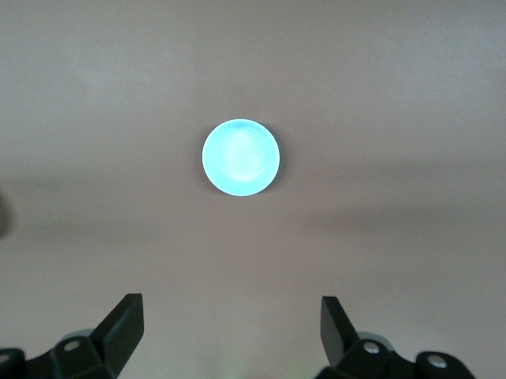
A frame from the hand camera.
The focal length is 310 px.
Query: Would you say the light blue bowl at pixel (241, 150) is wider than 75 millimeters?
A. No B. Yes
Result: B. Yes
